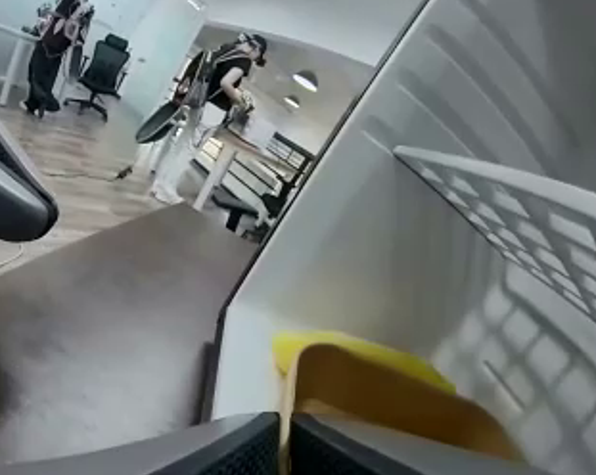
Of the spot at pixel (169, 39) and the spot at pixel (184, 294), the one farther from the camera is the spot at pixel (169, 39).
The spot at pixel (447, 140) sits 20 cm from the camera.
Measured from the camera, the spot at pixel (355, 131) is 19 cm away.
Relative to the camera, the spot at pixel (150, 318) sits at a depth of 23 cm.
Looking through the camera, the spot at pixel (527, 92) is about 19 cm away.
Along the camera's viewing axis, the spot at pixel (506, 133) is 20 cm out.
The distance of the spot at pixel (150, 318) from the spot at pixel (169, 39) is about 505 cm.
